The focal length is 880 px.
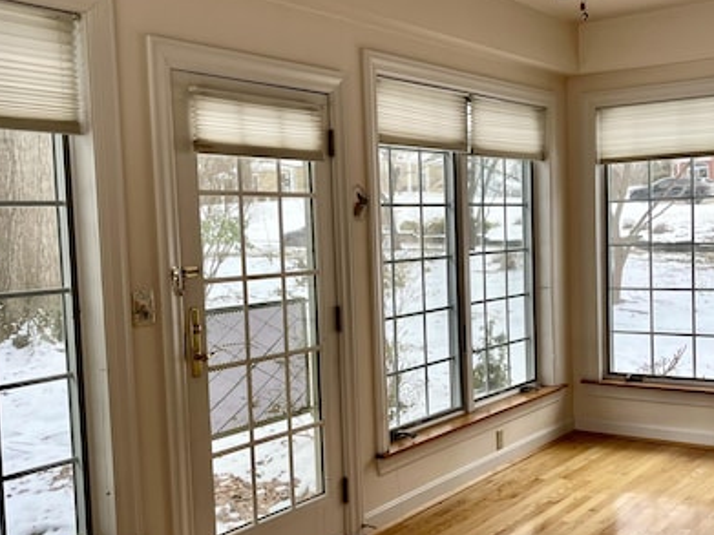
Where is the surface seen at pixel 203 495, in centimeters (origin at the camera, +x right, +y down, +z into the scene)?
(-59, 89, 342)

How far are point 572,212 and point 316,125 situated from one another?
265cm

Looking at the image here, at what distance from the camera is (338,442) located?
4048 millimetres

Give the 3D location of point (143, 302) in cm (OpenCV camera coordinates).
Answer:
(-76, 13, 317)

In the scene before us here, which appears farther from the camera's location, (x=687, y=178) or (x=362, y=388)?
(x=687, y=178)

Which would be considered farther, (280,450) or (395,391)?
(395,391)

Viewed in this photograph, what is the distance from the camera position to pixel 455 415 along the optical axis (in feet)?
16.3

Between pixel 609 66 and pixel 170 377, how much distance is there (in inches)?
148

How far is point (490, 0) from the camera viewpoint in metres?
4.90

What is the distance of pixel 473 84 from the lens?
495 cm

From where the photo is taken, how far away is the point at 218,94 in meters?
3.46

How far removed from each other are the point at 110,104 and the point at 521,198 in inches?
128

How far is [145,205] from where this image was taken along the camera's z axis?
318cm

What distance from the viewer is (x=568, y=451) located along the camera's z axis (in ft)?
18.1

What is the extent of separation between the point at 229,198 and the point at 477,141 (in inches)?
76.7

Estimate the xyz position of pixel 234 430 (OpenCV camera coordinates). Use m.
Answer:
(-0.50, 0.66, 3.58)

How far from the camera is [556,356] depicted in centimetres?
583

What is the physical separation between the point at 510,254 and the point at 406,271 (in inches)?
45.8

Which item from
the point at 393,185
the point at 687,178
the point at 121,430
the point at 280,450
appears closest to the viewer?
the point at 121,430

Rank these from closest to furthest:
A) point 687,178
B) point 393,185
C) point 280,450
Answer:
point 280,450 → point 393,185 → point 687,178

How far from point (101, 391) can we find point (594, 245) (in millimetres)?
3829

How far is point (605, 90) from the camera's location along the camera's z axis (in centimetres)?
578
